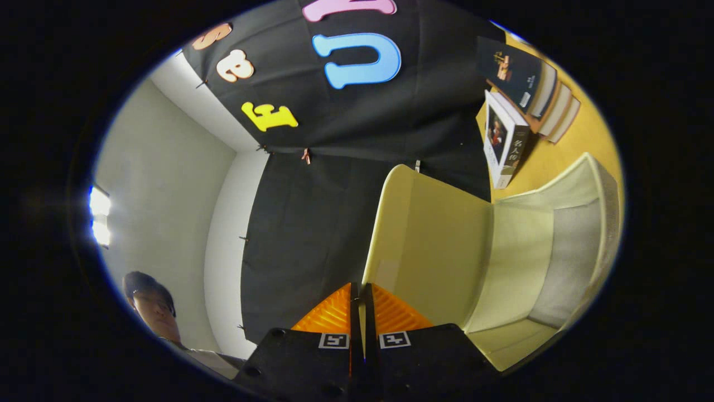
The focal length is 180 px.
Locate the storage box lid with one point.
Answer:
(429, 234)

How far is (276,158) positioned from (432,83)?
4.344ft

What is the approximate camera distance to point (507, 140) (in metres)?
0.27

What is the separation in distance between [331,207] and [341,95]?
2.250 feet

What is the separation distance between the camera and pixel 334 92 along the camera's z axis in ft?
2.17

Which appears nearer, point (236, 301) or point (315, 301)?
point (315, 301)

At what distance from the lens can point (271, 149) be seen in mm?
1364

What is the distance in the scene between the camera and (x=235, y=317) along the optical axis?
1.25 metres

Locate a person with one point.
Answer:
(153, 310)

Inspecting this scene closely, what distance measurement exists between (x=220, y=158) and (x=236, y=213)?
90.5 cm

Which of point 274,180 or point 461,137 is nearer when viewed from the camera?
point 461,137

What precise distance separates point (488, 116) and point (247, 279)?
1607 millimetres

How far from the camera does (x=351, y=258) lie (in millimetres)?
904

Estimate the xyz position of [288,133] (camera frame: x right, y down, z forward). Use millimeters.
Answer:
(-499, -578, 1075)

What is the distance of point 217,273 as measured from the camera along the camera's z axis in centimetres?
143.5

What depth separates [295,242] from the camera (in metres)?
1.02

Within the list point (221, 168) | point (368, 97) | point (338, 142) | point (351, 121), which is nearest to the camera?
point (368, 97)

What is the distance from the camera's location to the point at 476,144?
2.370 ft

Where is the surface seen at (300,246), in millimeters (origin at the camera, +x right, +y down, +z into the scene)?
(-355, 255, 1005)
